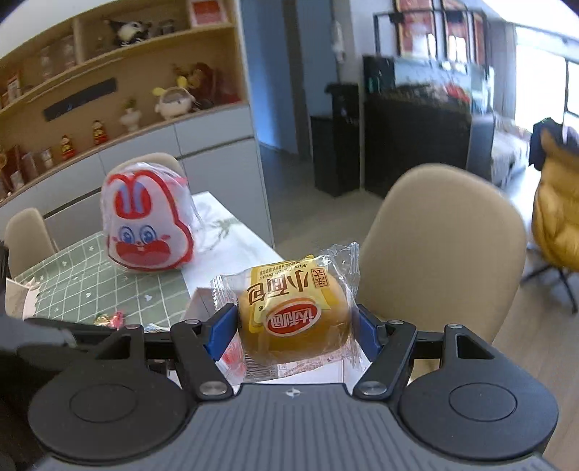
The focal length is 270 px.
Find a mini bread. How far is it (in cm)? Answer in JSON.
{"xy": [314, 336], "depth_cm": 11.7}
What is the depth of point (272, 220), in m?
2.16
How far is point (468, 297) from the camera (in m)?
0.44
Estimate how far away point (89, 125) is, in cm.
111.5
